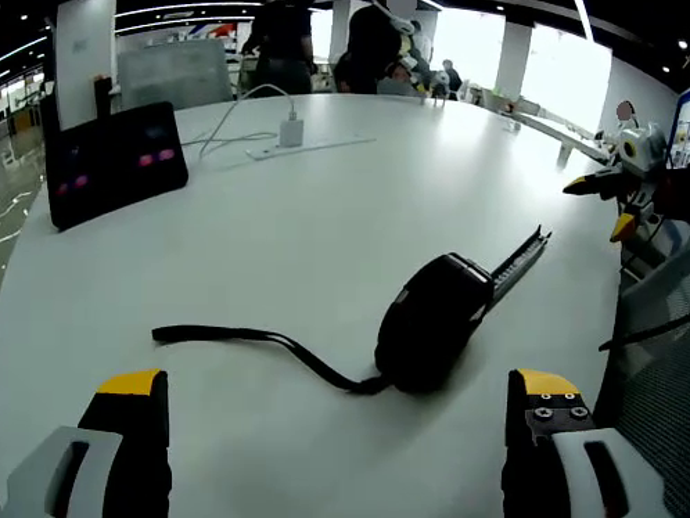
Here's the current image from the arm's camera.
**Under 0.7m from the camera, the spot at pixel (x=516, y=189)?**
Yep

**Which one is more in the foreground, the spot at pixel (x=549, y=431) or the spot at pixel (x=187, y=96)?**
The spot at pixel (x=549, y=431)

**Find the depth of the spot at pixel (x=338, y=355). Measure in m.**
0.211m

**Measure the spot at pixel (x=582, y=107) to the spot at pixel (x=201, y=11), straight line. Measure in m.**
7.854m

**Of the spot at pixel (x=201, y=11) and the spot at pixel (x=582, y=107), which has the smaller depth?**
The spot at pixel (x=582, y=107)

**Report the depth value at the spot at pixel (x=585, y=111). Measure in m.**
3.327m

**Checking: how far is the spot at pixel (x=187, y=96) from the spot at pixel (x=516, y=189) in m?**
1.120m

